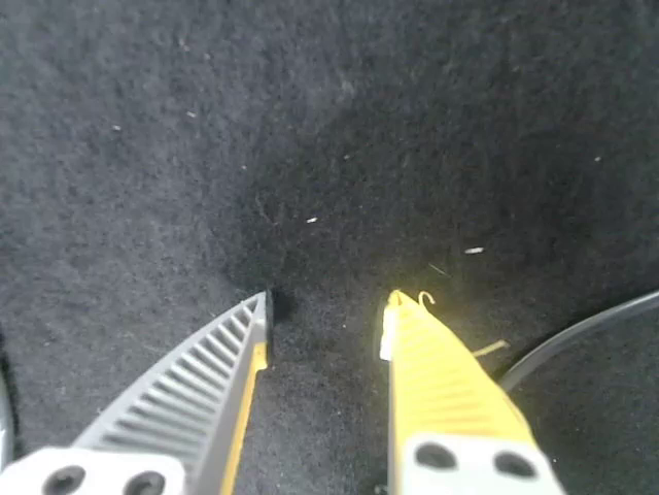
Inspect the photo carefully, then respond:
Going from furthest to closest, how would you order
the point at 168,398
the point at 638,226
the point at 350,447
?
1. the point at 350,447
2. the point at 638,226
3. the point at 168,398

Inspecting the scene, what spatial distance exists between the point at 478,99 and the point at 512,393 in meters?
0.08

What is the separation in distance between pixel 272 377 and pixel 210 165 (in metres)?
0.06

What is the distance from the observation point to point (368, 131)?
9.7cm

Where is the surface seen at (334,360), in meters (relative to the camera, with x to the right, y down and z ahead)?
(0.005, 0.032, 0.125)

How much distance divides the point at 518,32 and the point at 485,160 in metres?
0.03

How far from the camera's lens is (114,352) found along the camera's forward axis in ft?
0.40

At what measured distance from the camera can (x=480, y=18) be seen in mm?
88

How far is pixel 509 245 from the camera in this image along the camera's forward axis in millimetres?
111

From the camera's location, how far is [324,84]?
0.306ft

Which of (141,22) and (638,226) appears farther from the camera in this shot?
(638,226)

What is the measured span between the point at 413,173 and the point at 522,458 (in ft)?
0.19

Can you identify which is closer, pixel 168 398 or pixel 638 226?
pixel 168 398

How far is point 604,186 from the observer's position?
10.5cm

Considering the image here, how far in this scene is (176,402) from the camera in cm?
8.6

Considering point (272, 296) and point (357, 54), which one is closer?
point (357, 54)

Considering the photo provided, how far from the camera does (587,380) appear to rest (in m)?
0.13

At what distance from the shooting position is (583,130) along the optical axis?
0.326 feet

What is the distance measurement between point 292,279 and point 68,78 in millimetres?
63

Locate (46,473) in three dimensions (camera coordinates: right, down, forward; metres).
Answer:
(-0.039, 0.034, 0.068)

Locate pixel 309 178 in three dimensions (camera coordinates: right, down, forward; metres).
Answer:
(-0.002, -0.014, 0.102)

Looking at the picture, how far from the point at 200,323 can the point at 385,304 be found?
0.05 m

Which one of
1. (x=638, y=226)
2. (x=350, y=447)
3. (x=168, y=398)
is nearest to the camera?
(x=168, y=398)
